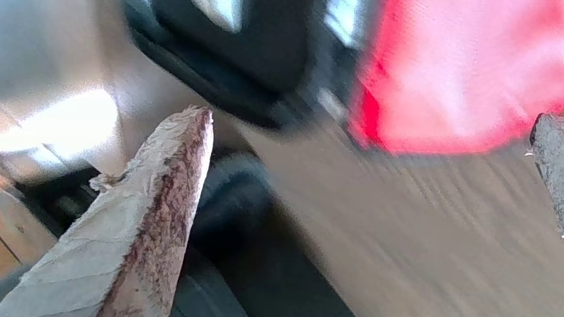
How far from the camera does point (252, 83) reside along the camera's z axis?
307 mm

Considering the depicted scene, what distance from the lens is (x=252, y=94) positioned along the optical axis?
306mm

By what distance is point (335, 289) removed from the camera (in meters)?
0.587

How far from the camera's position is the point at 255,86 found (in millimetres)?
306

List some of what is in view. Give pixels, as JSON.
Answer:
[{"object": "lid", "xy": [494, 21]}]

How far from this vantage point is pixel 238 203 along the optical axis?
56.1 cm
